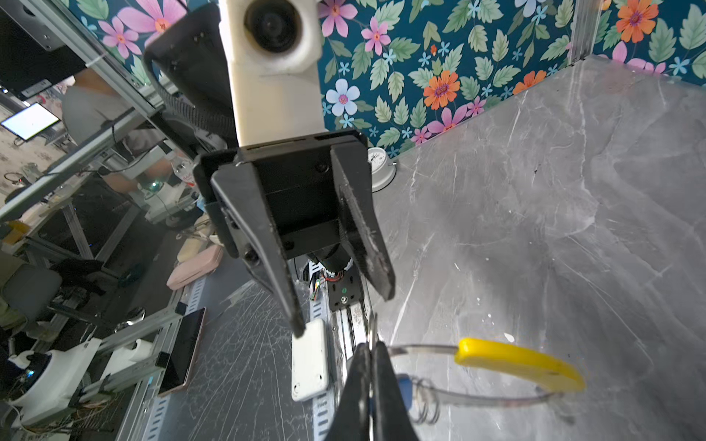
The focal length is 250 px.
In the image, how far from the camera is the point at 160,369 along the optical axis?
557 millimetres

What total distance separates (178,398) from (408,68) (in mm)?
867

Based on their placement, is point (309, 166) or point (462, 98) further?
point (462, 98)

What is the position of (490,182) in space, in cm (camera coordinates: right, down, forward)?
(25.4, -6.0, 52.4)

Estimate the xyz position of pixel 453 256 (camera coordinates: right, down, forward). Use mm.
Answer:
(155, 75, 459)

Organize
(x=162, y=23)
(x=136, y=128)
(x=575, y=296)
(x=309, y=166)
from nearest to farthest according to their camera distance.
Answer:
(x=309, y=166)
(x=575, y=296)
(x=162, y=23)
(x=136, y=128)

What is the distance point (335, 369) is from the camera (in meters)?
0.417

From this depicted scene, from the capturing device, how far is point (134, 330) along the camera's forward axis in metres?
0.672

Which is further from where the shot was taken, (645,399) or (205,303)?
(205,303)

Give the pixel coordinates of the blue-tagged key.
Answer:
[403,388]

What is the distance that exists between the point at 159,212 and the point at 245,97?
1.311m

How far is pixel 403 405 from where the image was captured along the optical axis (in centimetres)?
6.6

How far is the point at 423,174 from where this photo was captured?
0.623m

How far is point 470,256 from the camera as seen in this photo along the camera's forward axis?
0.446 meters

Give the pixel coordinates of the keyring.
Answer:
[424, 347]

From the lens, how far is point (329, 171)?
0.143 meters

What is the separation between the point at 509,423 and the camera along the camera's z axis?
30.1 cm

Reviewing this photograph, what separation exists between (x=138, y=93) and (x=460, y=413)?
31.39 inches

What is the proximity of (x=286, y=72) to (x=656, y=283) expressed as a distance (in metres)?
0.485
